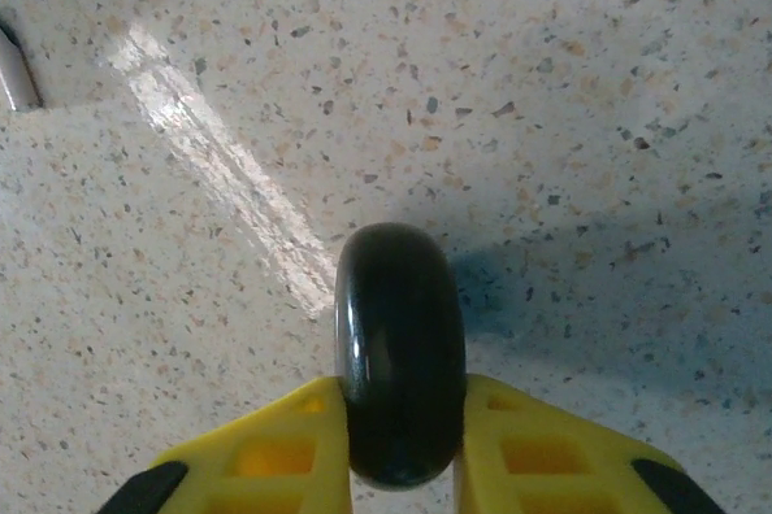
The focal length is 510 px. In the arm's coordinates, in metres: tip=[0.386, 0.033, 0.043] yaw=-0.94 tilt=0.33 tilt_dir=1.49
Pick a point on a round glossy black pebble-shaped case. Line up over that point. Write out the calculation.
Round glossy black pebble-shaped case: at (399, 342)
Spot straight below the gripper: (405, 405)
Error right in the picture ≈ 0.001 m
Error up in the picture ≈ 0.019 m
Picture right, in the arm's axes = (cos(yaw), sin(yaw)) = (cos(-0.94), sin(-0.94)) = (0.590, -0.808)
Picture up, in the arm's axes = (-sin(yaw), cos(yaw)) = (0.808, 0.590)
Move = error right × picture right + error up × picture up = 0.001 × (0.590, -0.808) + 0.019 × (0.808, 0.590) = (0.016, 0.010) m
New position = tip + move = (0.386, 0.033) + (0.016, 0.010) = (0.402, 0.043) m
Length of the move = √(0.016² + 0.010²) = 0.019 m
Lined up before the move (within 0.02 m)? 0.019 < 0.02, so yes
